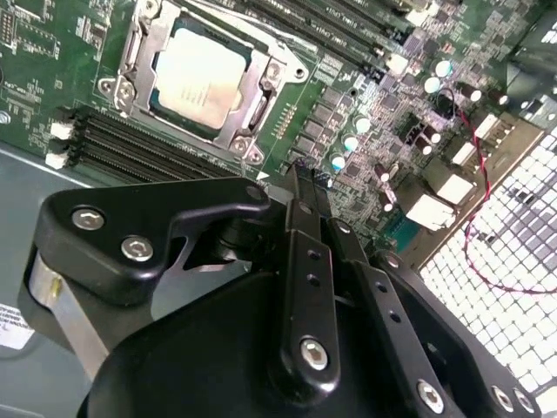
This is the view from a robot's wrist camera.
- From where this photo was taken, how far away is the point at x=129, y=37?
[A] 0.032 meters [B] 0.100 meters [C] 0.176 meters [D] 0.056 meters
- C
- Report the point-to-point distance between the point at x=124, y=294 and the point at x=56, y=159.
[A] 0.575 meters [B] 0.170 meters [C] 0.093 meters [D] 0.313 meters
- B
- Could you estimate how far the point at x=389, y=242 is from the camera?
[A] 0.374 meters [B] 0.155 meters [C] 0.241 meters [D] 0.100 meters
- C
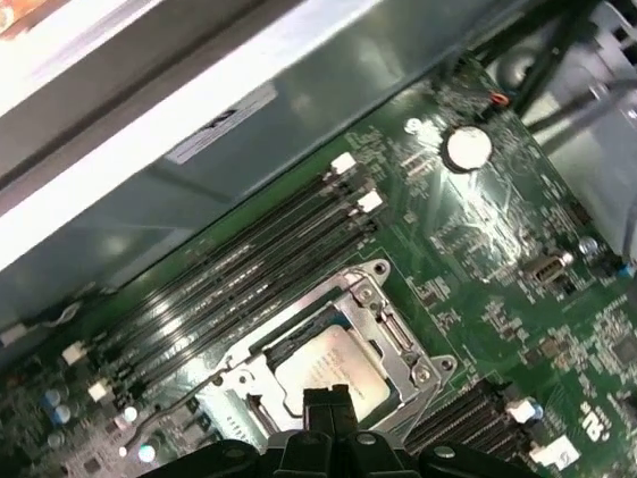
- From where this photo was taken, how far away is the point at x=480, y=471?
[A] 0.038 meters [B] 0.062 meters [C] 0.101 meters [D] 0.023 meters
- C
- Report the point-to-point distance between the point at x=416, y=285 and the point at x=608, y=168.
[A] 0.444 meters [B] 0.183 meters [C] 0.285 meters [D] 0.117 meters
- D
- Could you estimate how far the point at x=610, y=427 is from the camera?
[A] 0.219 meters [B] 0.423 meters
- A
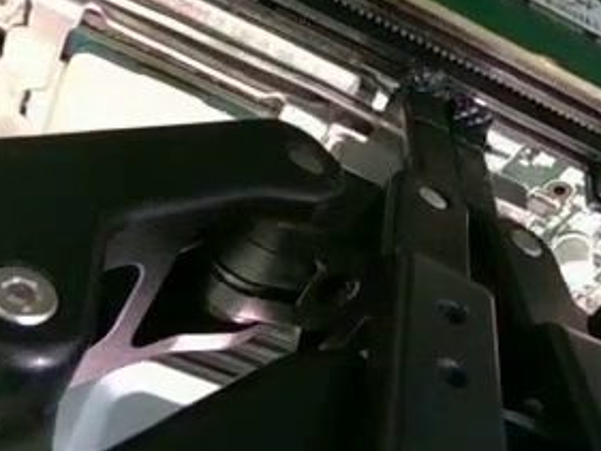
- From where this photo was taken, how far away is the point at x=428, y=281?
[A] 0.094 meters [B] 0.170 meters [C] 0.310 meters
- A
- Report the point-to-point distance between the point at x=548, y=272 and the point at x=268, y=201.
[A] 0.042 meters [B] 0.067 meters
- A
- Could you estimate how far the point at x=268, y=201 is from the camera?
[A] 0.030 meters [B] 0.056 meters [C] 0.104 meters [D] 0.193 meters
- C
